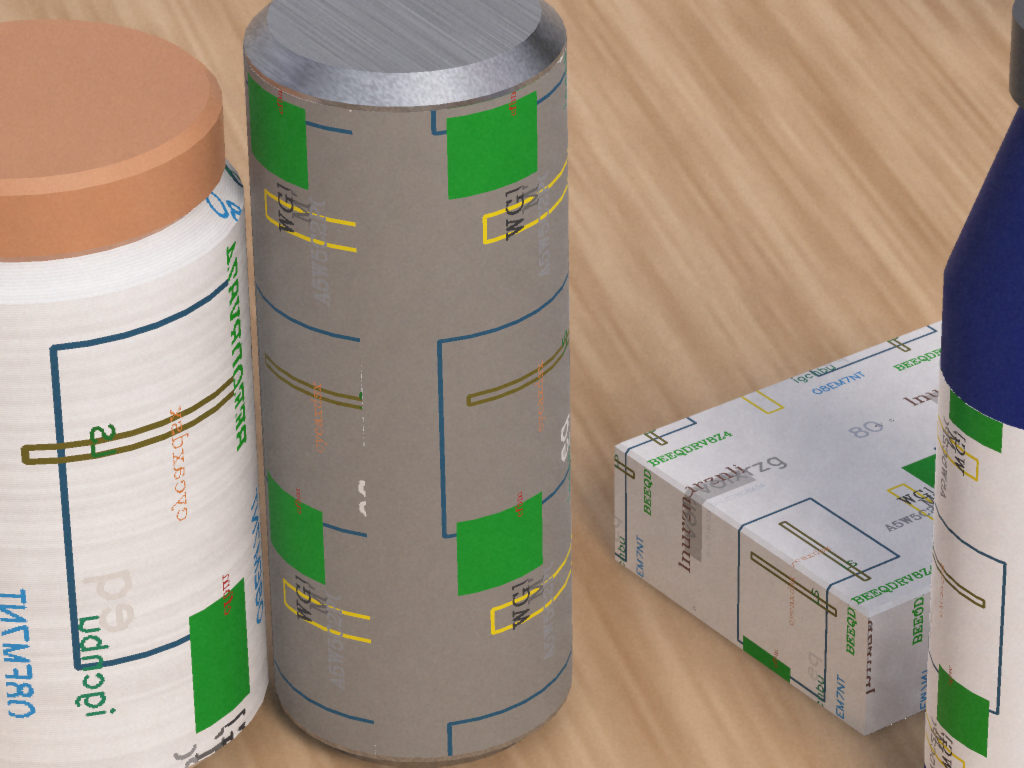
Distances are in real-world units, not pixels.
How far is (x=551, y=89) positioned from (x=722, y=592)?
0.403ft

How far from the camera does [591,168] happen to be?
953mm

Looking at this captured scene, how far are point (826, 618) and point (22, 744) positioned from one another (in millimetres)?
142

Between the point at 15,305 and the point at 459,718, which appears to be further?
the point at 459,718

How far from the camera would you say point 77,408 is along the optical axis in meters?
0.700

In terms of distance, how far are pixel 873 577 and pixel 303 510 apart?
0.336 ft

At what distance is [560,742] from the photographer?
0.759 meters

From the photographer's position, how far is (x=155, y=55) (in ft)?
2.370

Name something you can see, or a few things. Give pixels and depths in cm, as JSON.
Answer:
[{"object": "can", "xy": [414, 368], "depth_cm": 70.8}]

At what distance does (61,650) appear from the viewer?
722 millimetres

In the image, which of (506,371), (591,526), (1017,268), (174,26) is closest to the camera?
(1017,268)

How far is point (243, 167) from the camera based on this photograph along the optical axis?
37.62 inches

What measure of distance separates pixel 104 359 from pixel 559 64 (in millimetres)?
88

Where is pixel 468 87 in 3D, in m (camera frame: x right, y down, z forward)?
(-0.007, -0.047, 0.687)

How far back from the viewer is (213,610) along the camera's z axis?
734 mm

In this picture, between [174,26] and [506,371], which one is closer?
[506,371]

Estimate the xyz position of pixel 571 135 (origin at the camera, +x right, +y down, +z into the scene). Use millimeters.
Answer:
(13, -56, 967)

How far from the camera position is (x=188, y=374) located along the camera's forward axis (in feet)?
2.326
